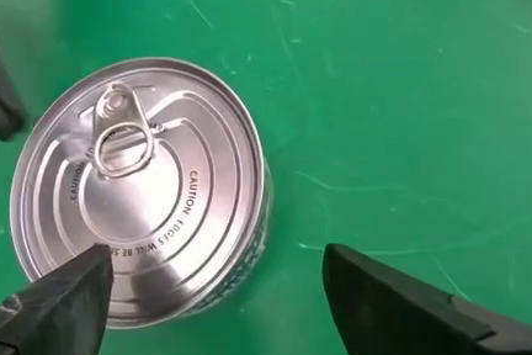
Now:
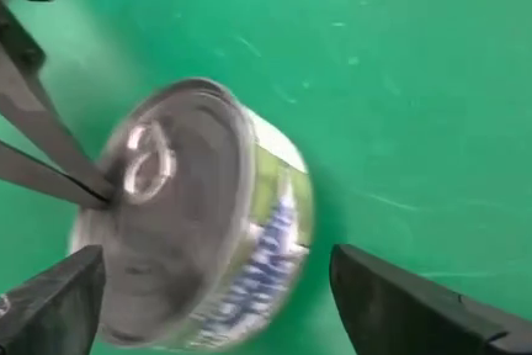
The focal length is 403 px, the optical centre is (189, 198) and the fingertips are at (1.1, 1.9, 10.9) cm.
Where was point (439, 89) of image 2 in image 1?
[371, 78]
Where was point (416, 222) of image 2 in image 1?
[337, 201]
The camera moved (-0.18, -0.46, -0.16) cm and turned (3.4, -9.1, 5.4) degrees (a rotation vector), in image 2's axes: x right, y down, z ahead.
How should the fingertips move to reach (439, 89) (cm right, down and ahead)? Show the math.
In image 1: (371, 78)
Lens distortion: small
Corrected for the turn = (371, 78) rotated by (-3.4, 9.1, -5.4) degrees = (438, 74)
Shift in y = 74 - 89 = -15 px
Pixels from centre = 74 - 198 = -124 px
Depth = (focal length × move down - pixels from centre × move ahead) / shift = (403 × (-0.46) - (-124) × (-0.16)) / (-15) = (-185.38 - 19.84) / (-15) = -205.22 / (-15) = 13.7 cm
Right of the camera = (x - centre x) × depth / focal length = (439 - 189) × 13.7 / 403 = 8.5 cm
Down from the camera = (y - centre y) × depth / focal length = (89 - 198) × 13.7 / 403 = -3.7 cm
From the fingertips = (right, down, depth) - fingertips = (8.5, -3.7, 13.7) - (1.1, 1.9, 10.9) = (7.4, -5.6, 2.8) cm
Between the fingers? no
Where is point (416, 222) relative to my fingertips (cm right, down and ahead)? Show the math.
In image 1: (337, 201)
Lens distortion: small
Corrected for the turn = (337, 201) rotated by (-3.4, 9.1, -5.4) degrees = (416, 208)
Shift in y = 208 - 222 = -14 px
Pixels from centre = 208 - 198 = 10 px
Depth = (focal length × move down - pixels from centre × move ahead) / shift = (403 × (-0.46) - 10 × (-0.16)) / (-14) = (-185.38 - (-1.6)) / (-14) = -183.78 / (-14) = 13.1 cm
Right of the camera = (x - centre x) × depth / focal length = (416 - 189) × 13.1 / 403 = 7.4 cm
Down from the camera = (y - centre y) × depth / focal length = (222 - 198) × 13.1 / 403 = 0.8 cm
From the fingertips = (right, down, depth) - fingertips = (7.4, 0.8, 13.1) - (1.1, 1.9, 10.9) = (6.3, -1.1, 2.2) cm
Between the fingers? no
